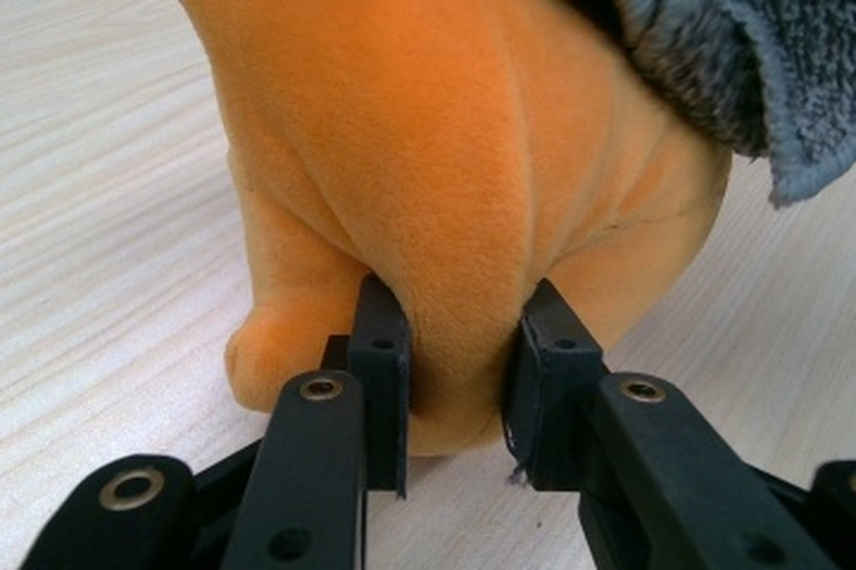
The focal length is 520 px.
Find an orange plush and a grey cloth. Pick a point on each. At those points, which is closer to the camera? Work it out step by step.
Orange plush: pixel (462, 160), depth ≈ 7.1 cm
Grey cloth: pixel (785, 72), depth ≈ 9.7 cm
Depths: 7.1 < 9.7
Answer: orange plush
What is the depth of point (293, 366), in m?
0.099
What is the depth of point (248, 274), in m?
0.170
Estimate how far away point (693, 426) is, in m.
0.060
